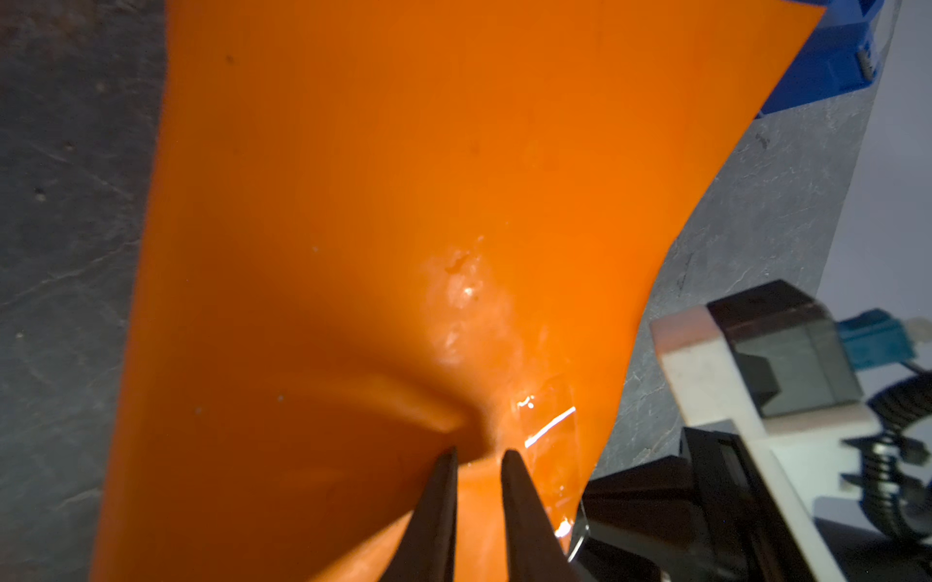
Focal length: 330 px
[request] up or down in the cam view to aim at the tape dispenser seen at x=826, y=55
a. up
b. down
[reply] a
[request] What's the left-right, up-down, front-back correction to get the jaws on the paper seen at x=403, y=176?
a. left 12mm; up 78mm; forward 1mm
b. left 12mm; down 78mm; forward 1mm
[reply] a
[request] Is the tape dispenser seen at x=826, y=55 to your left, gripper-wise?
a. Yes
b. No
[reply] b
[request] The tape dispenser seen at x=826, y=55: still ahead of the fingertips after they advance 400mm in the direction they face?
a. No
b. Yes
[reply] a
